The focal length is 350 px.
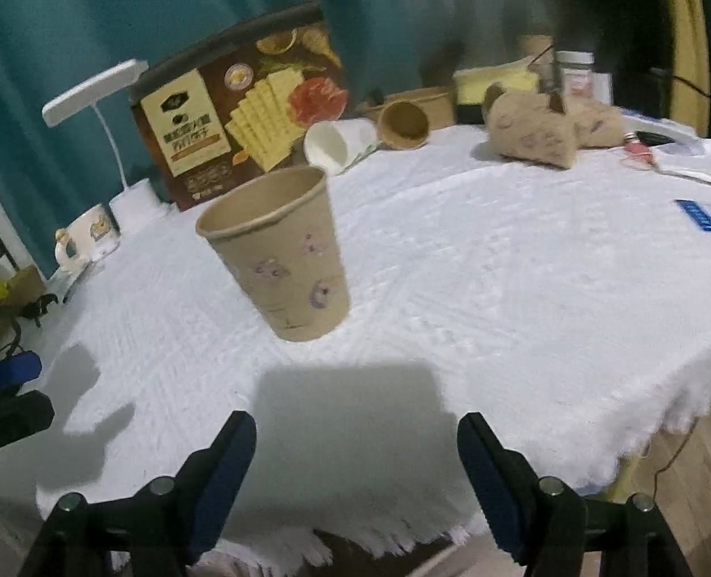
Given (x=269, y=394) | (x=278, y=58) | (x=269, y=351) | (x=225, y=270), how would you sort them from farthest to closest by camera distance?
1. (x=278, y=58)
2. (x=225, y=270)
3. (x=269, y=351)
4. (x=269, y=394)

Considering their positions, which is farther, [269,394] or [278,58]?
[278,58]

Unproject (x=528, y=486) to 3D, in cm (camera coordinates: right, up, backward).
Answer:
(4.3, -4.8, -6.7)

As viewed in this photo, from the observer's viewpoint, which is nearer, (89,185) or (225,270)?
(225,270)

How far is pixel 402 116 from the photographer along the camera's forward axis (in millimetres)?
434

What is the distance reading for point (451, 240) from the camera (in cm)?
24.0

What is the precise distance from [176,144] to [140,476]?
1.612ft

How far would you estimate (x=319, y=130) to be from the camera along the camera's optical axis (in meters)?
0.411

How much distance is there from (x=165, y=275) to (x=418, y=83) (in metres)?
0.522

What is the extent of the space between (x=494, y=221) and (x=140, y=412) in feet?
0.938

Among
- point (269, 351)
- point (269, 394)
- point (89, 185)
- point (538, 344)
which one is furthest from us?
point (89, 185)

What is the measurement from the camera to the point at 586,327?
0.490 ft

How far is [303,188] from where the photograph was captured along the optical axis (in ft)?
0.628

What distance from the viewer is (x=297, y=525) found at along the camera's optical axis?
0.119m

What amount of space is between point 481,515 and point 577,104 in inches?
15.68

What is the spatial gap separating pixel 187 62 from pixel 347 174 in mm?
311

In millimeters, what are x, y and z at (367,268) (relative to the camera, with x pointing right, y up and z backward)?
(8, 14, -239)

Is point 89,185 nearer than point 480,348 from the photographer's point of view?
No

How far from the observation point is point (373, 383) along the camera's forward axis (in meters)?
0.163

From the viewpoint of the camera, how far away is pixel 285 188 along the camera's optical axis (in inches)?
7.81

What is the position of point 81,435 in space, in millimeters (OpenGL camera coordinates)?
(-208, -103, -182)

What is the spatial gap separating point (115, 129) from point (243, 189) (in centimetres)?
58.6

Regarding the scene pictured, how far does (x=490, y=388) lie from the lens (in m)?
0.142
